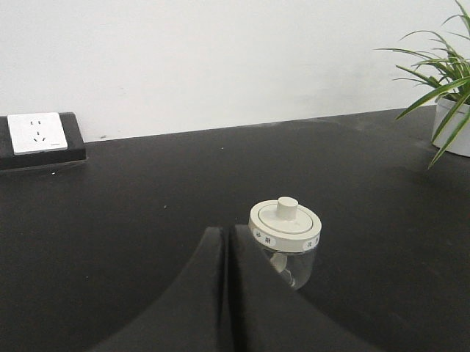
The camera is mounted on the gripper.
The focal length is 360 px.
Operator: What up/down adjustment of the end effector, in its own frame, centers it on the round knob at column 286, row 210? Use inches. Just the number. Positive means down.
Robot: 4.7
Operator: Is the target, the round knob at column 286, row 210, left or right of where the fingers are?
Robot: right
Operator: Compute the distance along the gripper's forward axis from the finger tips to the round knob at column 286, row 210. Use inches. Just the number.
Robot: 9.3
